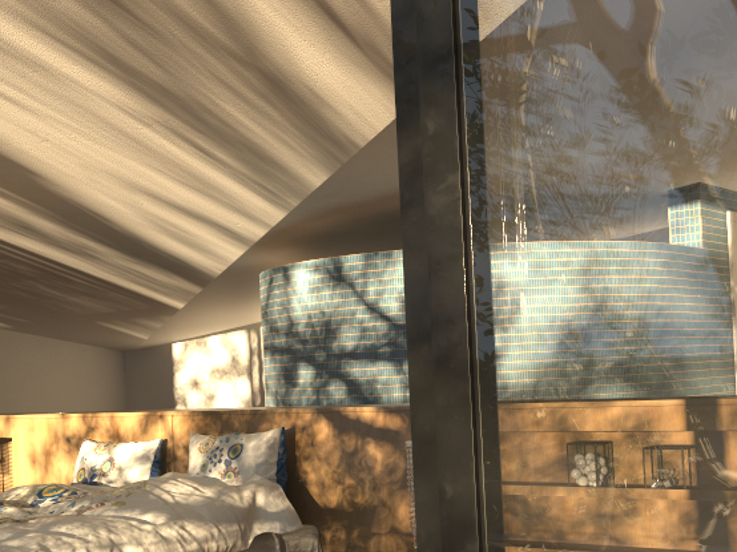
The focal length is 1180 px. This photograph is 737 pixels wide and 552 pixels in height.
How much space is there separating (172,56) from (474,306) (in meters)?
2.99

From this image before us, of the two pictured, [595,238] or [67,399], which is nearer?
[595,238]

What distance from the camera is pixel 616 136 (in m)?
1.19

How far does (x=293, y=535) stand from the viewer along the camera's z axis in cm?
496

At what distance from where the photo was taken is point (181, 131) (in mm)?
4835

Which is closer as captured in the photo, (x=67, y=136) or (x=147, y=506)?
(x=147, y=506)

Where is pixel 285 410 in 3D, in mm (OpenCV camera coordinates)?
(-375, 605, 5261)

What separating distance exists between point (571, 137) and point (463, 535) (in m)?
0.44

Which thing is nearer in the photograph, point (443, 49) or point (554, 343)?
point (554, 343)

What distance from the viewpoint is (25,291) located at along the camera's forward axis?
8562 mm

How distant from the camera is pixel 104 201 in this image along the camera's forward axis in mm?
5973

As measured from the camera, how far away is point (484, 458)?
50.1 inches

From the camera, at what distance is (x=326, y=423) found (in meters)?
5.11

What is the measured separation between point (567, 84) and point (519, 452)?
0.39 metres

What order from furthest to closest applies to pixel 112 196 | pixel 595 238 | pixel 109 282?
pixel 109 282 → pixel 112 196 → pixel 595 238

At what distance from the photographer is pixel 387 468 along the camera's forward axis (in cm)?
491

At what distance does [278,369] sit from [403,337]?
94cm

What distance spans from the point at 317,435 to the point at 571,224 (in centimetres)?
402

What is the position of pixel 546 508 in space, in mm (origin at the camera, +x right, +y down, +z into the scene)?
(186, 244, 1225)

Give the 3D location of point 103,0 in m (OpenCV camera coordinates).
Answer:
(-0.81, -0.84, 3.65)

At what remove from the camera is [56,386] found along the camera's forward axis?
35.6 ft

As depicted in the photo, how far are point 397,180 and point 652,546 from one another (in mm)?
4540

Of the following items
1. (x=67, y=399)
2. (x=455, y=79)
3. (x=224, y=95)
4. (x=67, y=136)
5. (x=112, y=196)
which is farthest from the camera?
(x=67, y=399)
